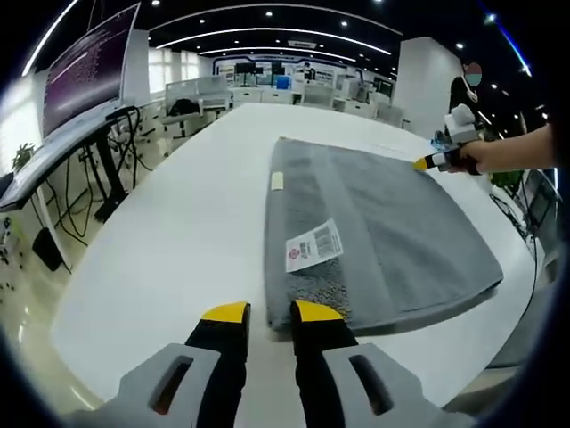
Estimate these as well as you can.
**i need the depth for the spot at 422,123**
86.6 inches.

**How far off is the spot at 248,291 from whoever took this picture?**
5.2 inches.

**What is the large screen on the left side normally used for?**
Displaying information or images

**The paper tag @ 313,247 is how far from the camera?**
5.7 inches.

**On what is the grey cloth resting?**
The grey cloth is resting on a white tabletop.

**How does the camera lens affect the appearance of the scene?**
The wide-angle lens makes the scene look curved, with dark rounded corners.

